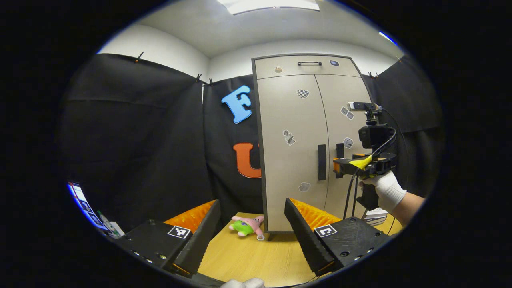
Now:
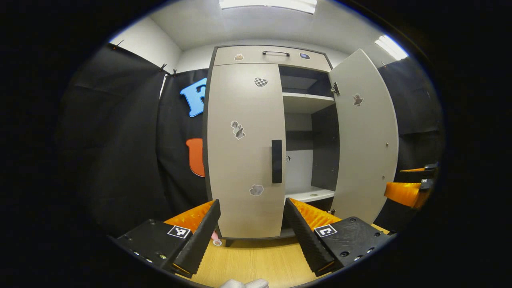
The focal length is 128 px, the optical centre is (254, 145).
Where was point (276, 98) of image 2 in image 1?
[318, 107]
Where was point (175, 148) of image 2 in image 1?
[222, 153]
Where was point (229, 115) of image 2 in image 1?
[280, 124]
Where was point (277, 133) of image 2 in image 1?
[322, 139]
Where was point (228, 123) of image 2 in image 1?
[280, 132]
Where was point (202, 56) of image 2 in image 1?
[232, 63]
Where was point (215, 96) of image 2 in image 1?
[265, 108]
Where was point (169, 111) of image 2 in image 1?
[213, 119]
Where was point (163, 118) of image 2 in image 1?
[208, 126]
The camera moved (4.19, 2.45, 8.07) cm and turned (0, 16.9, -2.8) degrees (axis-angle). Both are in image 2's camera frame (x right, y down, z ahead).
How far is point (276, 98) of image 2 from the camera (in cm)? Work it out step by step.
In image 1: (318, 107)
Lens distortion: too large to triangulate
Depth ≈ 39.2 cm
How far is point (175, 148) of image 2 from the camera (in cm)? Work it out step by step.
In image 1: (222, 153)
Lens distortion: too large to triangulate
Depth ≈ 79.7 cm
